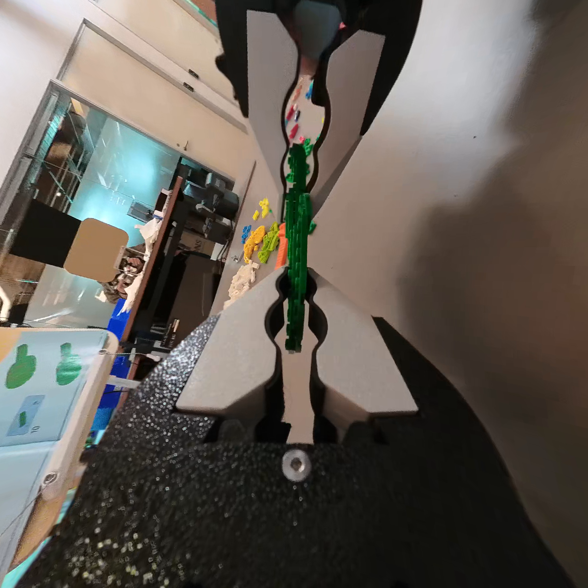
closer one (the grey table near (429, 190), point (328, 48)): Point (328, 48)
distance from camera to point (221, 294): 0.5 m
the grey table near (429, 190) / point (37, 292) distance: 4.2 m
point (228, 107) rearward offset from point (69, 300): 1.0 m
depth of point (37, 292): 3.0 m
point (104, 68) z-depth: 3.3 m
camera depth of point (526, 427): 0.1 m
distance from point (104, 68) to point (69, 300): 3.1 m
